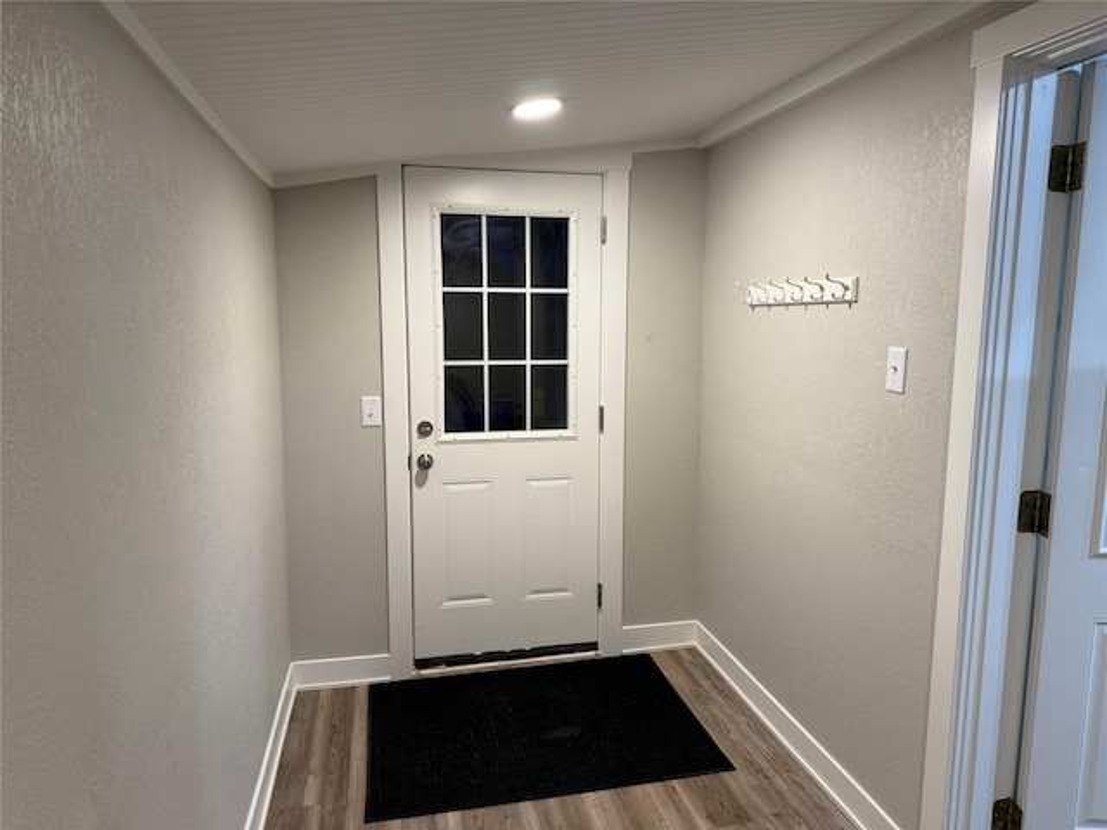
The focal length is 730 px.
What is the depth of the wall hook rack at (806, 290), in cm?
233.5
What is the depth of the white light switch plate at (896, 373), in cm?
192.1
